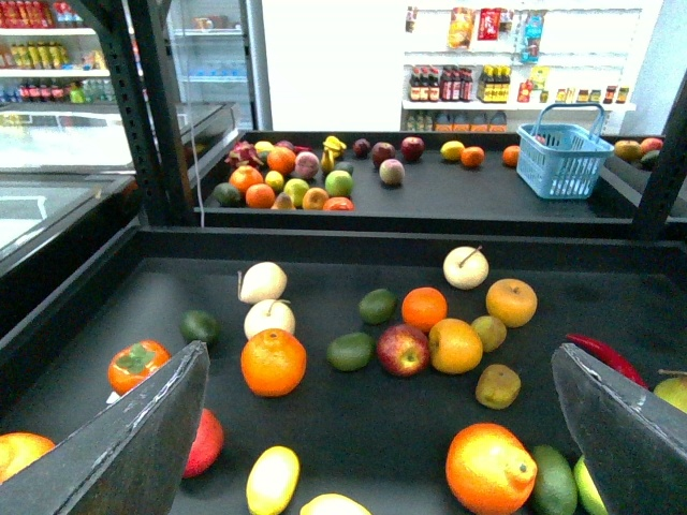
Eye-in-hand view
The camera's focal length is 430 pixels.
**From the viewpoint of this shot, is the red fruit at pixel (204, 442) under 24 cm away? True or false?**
False

